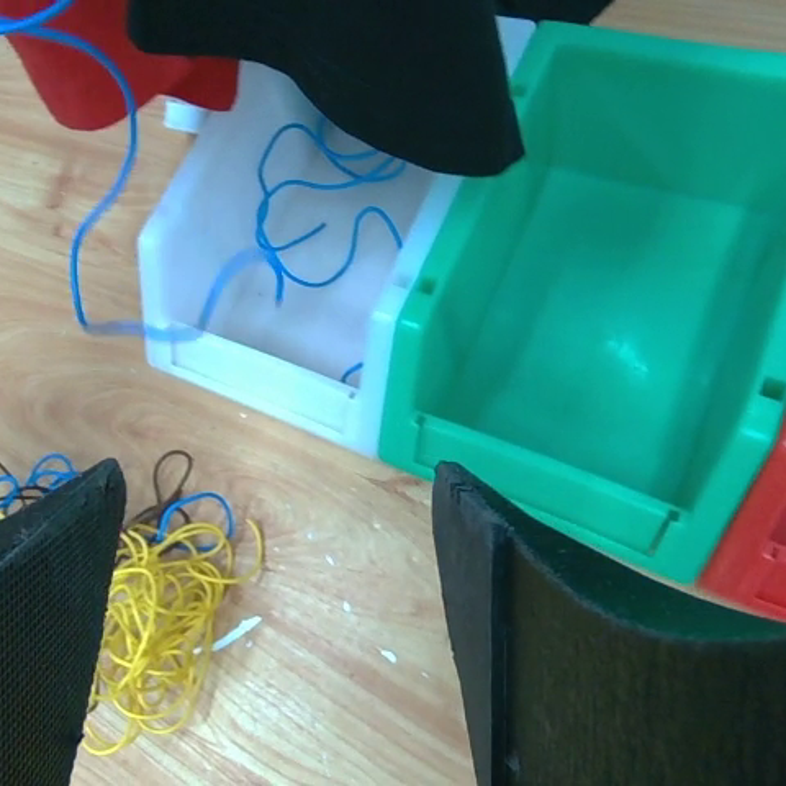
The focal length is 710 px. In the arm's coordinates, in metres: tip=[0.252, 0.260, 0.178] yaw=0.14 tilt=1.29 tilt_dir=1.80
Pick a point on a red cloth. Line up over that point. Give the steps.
Red cloth: pixel (76, 89)
Where the gripper would land: (404, 586)
Offset right in the image: about -0.088 m
Offset up in the image: about 0.158 m
Image right, in the arm's axes = (cos(yaw), sin(yaw)) = (cos(0.14), sin(0.14)) = (0.990, 0.140)
Image up, in the arm's axes = (-sin(yaw), cos(yaw)) = (-0.140, 0.990)
Move = offset right * image right + offset up * image up = -0.088 * (0.990, 0.140) + 0.158 * (-0.140, 0.990) = (-0.109, 0.144) m
New position = tip + move = (0.252, 0.260) + (-0.109, 0.144) = (0.143, 0.404) m
Length of the move = sqrt((-0.109)^2 + 0.144^2) = 0.181 m
Lined up to begin with (within 0.02 m)? 0.181 >= 0.02, so no
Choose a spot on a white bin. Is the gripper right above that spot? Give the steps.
White bin: pixel (272, 380)
Where the gripper would land: (404, 586)
Offset right in the image: about -0.044 m
Offset up in the image: about 0.080 m
Image right, in the arm's axes = (cos(yaw), sin(yaw)) = (cos(0.14), sin(0.14)) = (0.990, 0.140)
Image up, in the arm's axes = (-sin(yaw), cos(yaw)) = (-0.140, 0.990)
Move = offset right * image right + offset up * image up = -0.044 * (0.990, 0.140) + 0.080 * (-0.140, 0.990) = (-0.055, 0.073) m
New position = tip + move = (0.252, 0.260) + (-0.055, 0.073) = (0.197, 0.333) m
Length of the move = sqrt((-0.055)^2 + 0.073^2) = 0.091 m
Lined up (within 0.02 m)? 0.091 >= 0.02, so no
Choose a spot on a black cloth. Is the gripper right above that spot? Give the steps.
Black cloth: pixel (393, 61)
Where the gripper would land: (404, 586)
Offset right in the image: about 0.029 m
Offset up in the image: about 0.109 m
Image right, in the arm's axes = (cos(yaw), sin(yaw)) = (cos(0.14), sin(0.14)) = (0.990, 0.140)
Image up, in the arm's axes = (-sin(yaw), cos(yaw)) = (-0.140, 0.990)
Move = offset right * image right + offset up * image up = 0.029 * (0.990, 0.140) + 0.109 * (-0.140, 0.990) = (0.013, 0.112) m
New position = tip + move = (0.252, 0.260) + (0.013, 0.112) = (0.265, 0.372) m
Length of the move = sqrt(0.013^2 + 0.112^2) = 0.113 m
Lined up (within 0.02 m)? 0.113 >= 0.02, so no
